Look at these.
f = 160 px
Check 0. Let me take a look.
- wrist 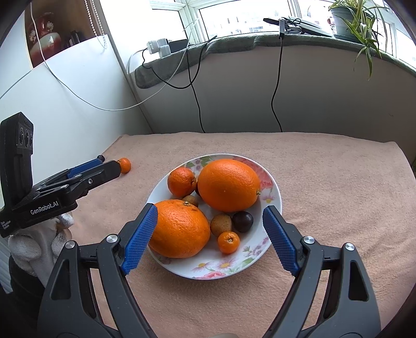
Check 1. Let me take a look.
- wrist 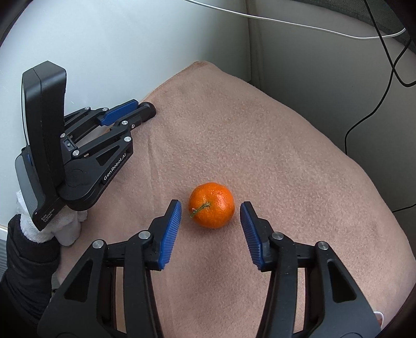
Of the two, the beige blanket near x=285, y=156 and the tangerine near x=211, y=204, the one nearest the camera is the tangerine.
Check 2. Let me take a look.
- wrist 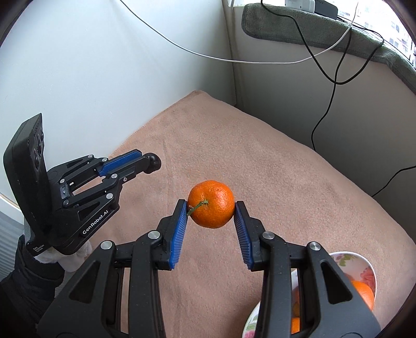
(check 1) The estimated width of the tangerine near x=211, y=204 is 3.6 cm.
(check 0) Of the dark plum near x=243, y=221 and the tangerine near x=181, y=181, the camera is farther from the tangerine.
